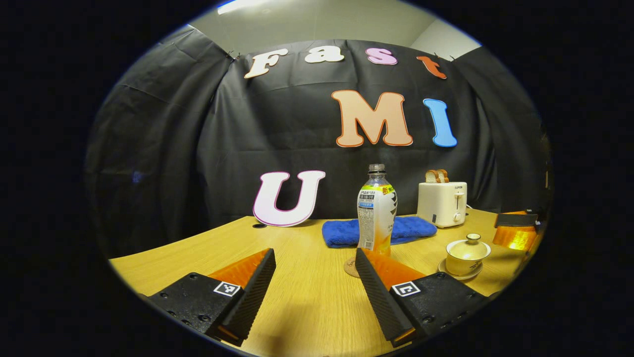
Question: i need the depth for pixel x=373, y=209
No need to be exact.
Answer: 23 cm

Question: From this vantage point, how far off is pixel x=395, y=240? No need to be exact.
Answer: 36 cm

Question: what depth is pixel x=304, y=192 at
No need to be exact.
Answer: 73 cm

